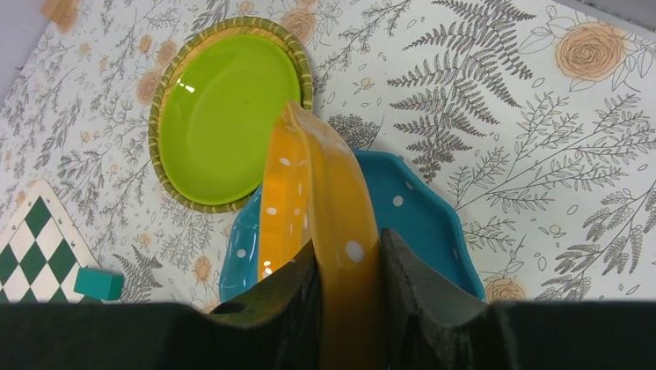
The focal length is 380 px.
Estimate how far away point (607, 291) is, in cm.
22.9
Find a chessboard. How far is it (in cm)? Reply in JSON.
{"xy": [38, 255], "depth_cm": 43.3}
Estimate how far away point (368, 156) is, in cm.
25.0
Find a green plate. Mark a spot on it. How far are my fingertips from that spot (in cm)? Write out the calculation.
Where the fingertips would meet: pixel (356, 238), depth: about 14.9 cm
Green plate: pixel (237, 83), depth: about 33.5 cm
Ahead = object depth - fingertip depth = 33.5 - 14.9 = 18.6 cm
Right of the fingertips: about -10.6 cm
Down from the fingertips: about -11.3 cm
Straight-line distance = sqrt(ahead^2 + right^2 + down^2) = sqrt(18.6^2 + (-10.6)^2 + (-11.3)^2) = 24.2 cm
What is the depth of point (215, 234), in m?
0.34
